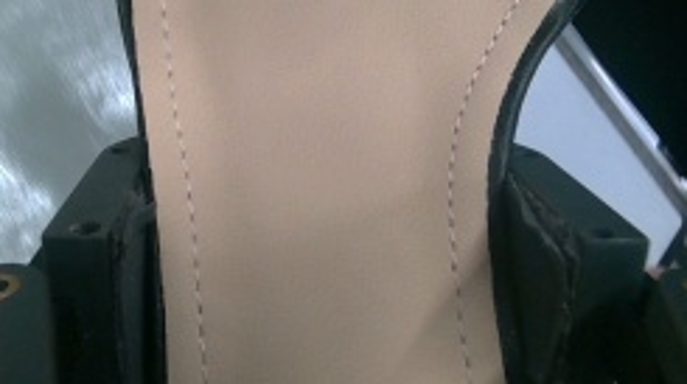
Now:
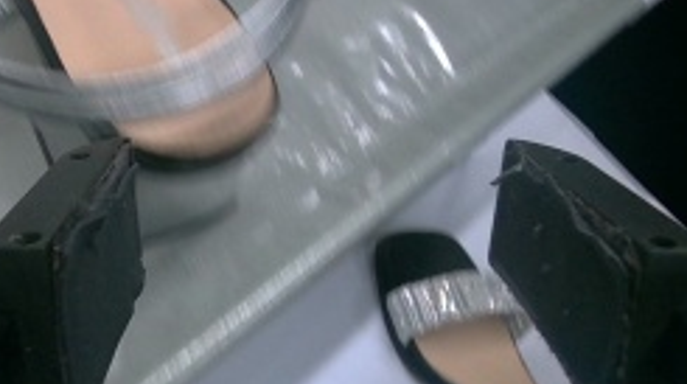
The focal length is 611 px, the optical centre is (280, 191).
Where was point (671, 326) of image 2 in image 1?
on the gripper
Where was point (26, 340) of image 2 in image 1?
on the gripper
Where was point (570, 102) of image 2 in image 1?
out of view
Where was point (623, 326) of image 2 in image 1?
on the gripper
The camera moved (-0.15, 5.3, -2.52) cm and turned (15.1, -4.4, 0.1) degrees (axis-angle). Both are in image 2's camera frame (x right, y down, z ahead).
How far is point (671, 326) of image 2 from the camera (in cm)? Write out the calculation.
Same point in image 1: it moves with the camera, so can't triangulate
Depth ≈ 7.3 cm
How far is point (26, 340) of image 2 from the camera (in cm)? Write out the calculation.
Same point in image 1: it moves with the camera, so can't triangulate
Depth ≈ 7.3 cm
